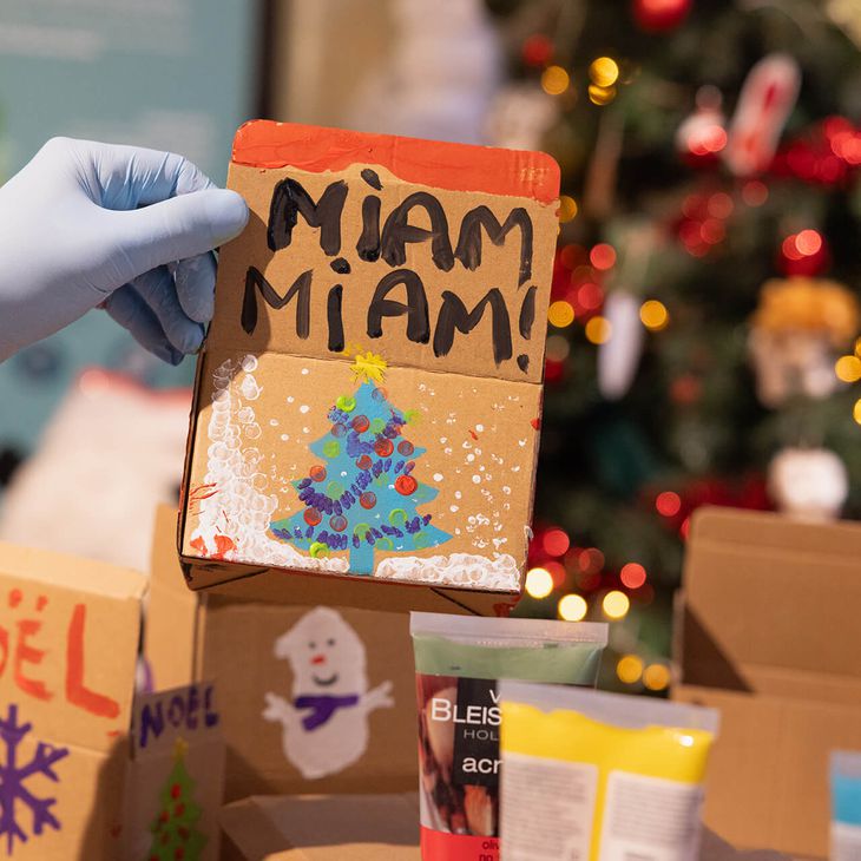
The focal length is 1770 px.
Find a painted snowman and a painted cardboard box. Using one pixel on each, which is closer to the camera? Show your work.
Painted snowman: at (324, 695), depth ≈ 94.0 cm
Painted cardboard box: at (374, 366), depth ≈ 79.5 cm
Compare the depths: 79.5 < 94.0
Closer to the camera: painted cardboard box
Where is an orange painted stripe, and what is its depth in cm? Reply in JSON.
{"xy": [399, 159], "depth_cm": 80.3}
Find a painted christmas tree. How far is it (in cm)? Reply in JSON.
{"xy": [362, 480], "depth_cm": 78.6}
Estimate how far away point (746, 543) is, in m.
0.95
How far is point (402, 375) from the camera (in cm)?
79.5
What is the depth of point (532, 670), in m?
0.74
